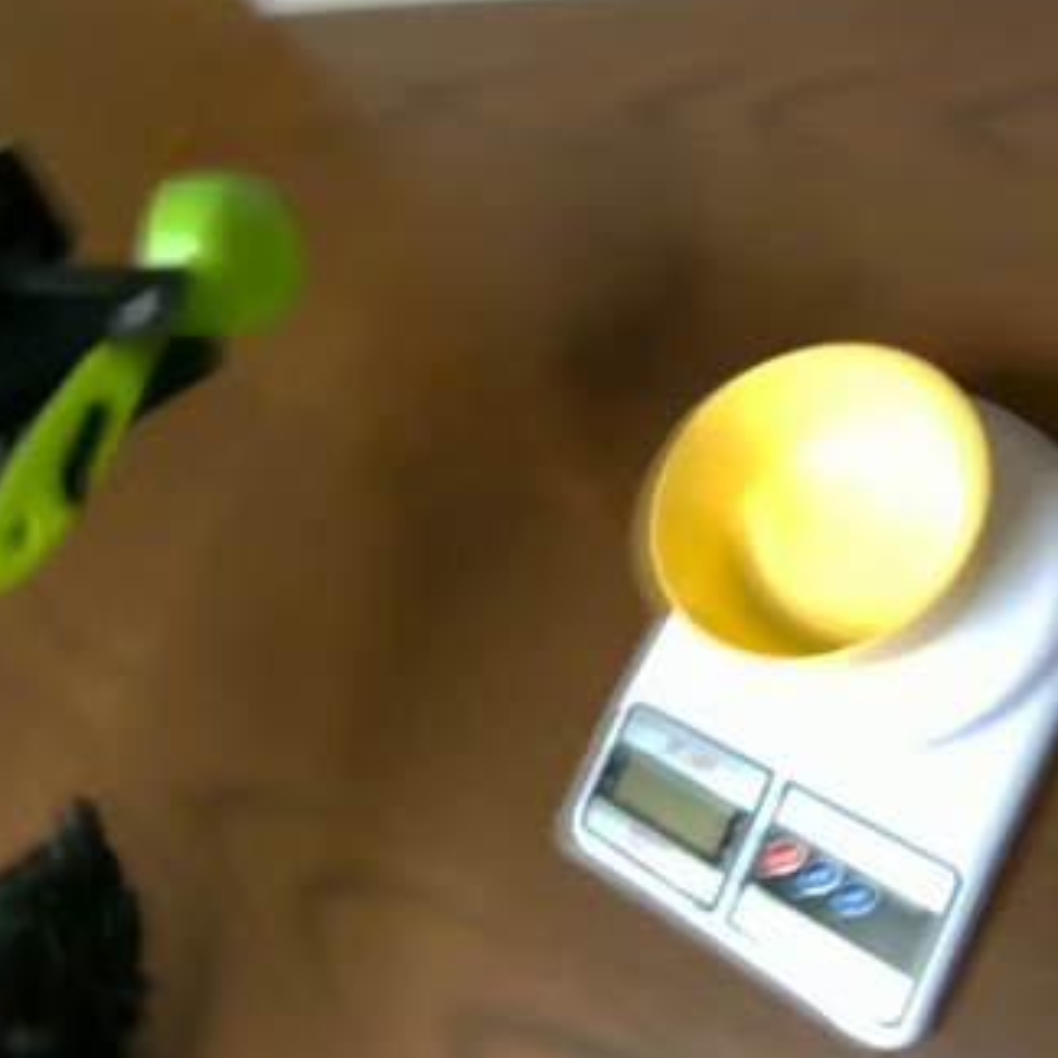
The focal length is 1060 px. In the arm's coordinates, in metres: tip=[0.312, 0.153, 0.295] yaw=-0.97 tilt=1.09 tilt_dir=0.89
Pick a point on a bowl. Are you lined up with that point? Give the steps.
Bowl: pixel (827, 504)
Going straight down, the gripper lands: below the image
Error right in the image ≈ -0.032 m
Error up in the image ≈ 0.197 m
Image right, in the arm's axes = (cos(yaw), sin(yaw)) = (cos(-0.97), sin(-0.97)) = (0.565, -0.825)
Image up, in the arm's axes = (-sin(yaw), cos(yaw)) = (0.825, 0.565)
Move = error right × image right + error up × image up = -0.032 × (0.565, -0.825) + 0.197 × (0.825, 0.565) = (0.144, 0.138) m
Target = tip + move = (0.312, 0.153) + (0.144, 0.138) = (0.456, 0.291) m
Distance to move = √(0.144² + 0.138²) = 0.199 m
Lined up (within 0.02 m)? 0.199 ≥ 0.02, so no
